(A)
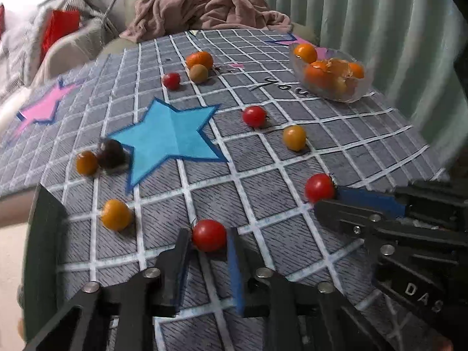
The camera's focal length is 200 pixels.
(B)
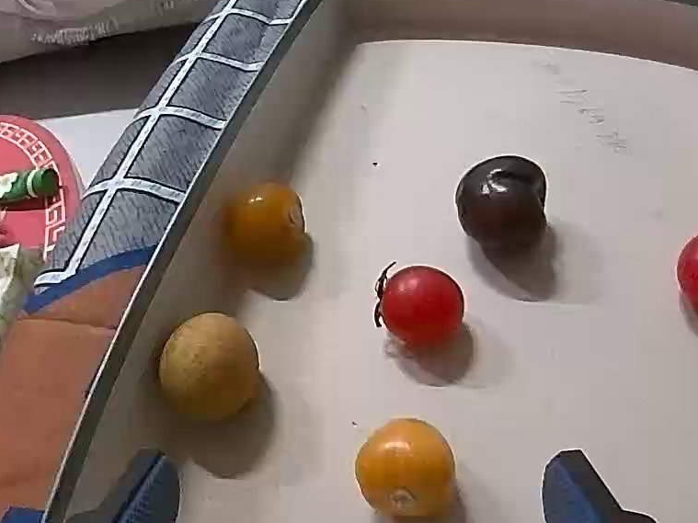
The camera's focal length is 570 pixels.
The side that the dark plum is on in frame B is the right.
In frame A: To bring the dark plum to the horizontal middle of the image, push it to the right.
